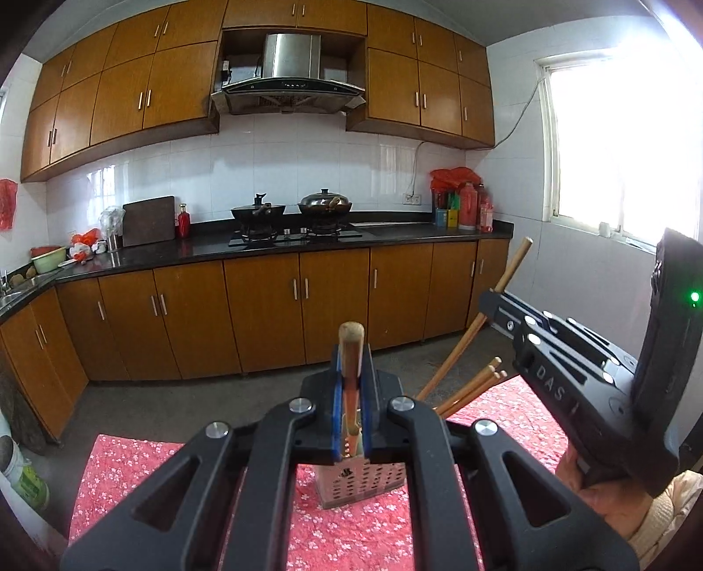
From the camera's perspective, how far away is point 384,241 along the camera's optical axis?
142.8 centimetres

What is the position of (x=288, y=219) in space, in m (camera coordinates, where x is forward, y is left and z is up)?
(1.599, 0.384, 0.413)

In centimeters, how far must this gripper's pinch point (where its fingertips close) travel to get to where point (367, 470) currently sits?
22.5

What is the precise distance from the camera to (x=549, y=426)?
1.249 feet

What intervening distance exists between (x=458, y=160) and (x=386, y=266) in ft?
4.460

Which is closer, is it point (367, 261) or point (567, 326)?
point (567, 326)

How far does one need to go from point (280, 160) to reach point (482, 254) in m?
1.508

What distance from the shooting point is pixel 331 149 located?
1.700m

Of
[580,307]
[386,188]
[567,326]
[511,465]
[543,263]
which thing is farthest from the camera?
[386,188]

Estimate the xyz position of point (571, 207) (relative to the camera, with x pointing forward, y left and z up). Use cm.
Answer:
(131.8, -150.1, 54.3)

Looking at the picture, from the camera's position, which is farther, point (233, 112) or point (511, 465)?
point (233, 112)

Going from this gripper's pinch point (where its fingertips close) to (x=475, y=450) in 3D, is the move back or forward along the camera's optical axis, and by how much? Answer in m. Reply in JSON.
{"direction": "back", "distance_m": 0.072}

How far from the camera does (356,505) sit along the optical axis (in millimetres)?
288

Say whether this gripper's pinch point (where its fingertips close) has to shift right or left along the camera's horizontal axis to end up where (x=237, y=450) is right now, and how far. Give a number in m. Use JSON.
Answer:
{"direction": "left", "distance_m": 0.032}

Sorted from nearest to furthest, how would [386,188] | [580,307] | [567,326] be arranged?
[567,326], [580,307], [386,188]

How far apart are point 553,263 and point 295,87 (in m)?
1.899

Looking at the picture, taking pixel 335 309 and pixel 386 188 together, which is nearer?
pixel 335 309

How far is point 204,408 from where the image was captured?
1162mm

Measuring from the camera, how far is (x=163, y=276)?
1082 millimetres

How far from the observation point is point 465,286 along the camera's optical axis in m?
1.738

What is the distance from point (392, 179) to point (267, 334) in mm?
1410

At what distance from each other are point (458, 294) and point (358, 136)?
4.321ft

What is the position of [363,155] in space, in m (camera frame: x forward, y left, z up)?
(1.787, -0.094, 0.950)

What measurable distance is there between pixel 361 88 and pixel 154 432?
2118 mm

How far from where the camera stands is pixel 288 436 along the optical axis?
0.063 metres

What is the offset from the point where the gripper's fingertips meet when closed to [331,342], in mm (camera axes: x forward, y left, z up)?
(1400, 111, -286)

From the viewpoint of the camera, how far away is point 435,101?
1444 millimetres
